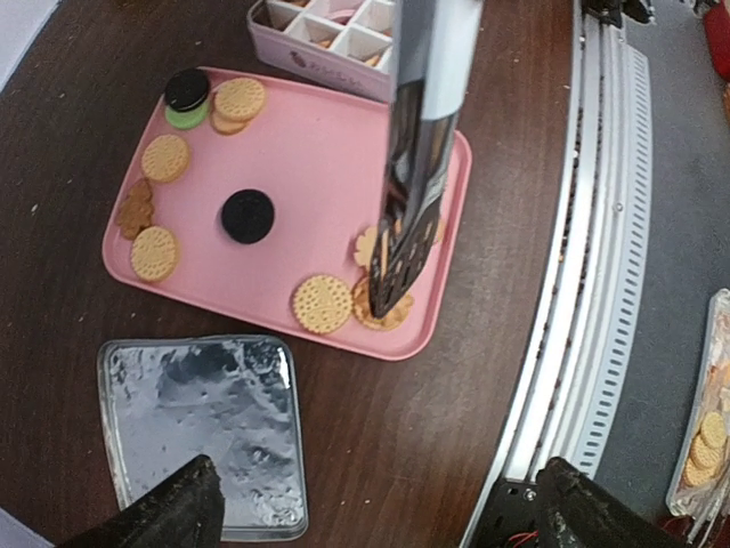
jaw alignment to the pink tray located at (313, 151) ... 6.0 centimetres left; 6.2 centimetres up
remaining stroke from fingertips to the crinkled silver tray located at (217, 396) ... 17.0 centimetres
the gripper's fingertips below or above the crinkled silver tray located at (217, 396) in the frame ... below
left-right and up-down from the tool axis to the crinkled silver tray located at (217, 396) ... 13.8 centimetres left; 12.3 centimetres down
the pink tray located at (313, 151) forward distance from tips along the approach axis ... 28.4 centimetres
